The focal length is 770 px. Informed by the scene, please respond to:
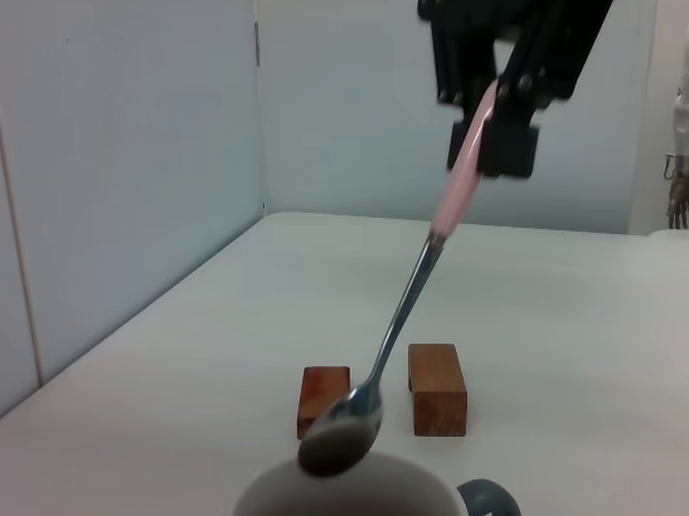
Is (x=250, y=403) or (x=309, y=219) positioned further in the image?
(x=309, y=219)

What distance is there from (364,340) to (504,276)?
16.8cm

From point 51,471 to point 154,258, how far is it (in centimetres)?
23.4

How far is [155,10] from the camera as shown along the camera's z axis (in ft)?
1.92

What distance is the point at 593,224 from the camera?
0.78 metres

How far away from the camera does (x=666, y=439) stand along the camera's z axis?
428 mm

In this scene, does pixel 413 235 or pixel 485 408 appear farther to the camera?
pixel 413 235

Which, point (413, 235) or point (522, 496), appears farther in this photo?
point (413, 235)

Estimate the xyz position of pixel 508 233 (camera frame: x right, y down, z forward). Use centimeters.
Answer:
(16.2, -2.4, 76.2)

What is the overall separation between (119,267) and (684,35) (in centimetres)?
197.4

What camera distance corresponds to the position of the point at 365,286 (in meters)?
0.64

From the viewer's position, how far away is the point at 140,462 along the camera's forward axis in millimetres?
416

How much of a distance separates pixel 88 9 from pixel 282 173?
1.121ft

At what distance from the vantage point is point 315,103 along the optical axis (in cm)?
79.0

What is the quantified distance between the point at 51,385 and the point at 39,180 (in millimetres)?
131

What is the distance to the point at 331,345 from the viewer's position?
1.773ft

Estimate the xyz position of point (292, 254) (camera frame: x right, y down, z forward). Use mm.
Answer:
(-48, -3, 715)

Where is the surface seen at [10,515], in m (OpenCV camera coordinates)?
(-0.164, 0.127, 0.378)

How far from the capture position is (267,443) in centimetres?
43.1

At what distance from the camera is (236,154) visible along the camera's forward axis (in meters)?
0.75

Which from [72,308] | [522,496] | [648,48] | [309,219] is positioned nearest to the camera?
[522,496]

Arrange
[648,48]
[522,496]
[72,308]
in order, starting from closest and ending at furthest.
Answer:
1. [522,496]
2. [72,308]
3. [648,48]

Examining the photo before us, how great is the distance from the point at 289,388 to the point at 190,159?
0.26 m
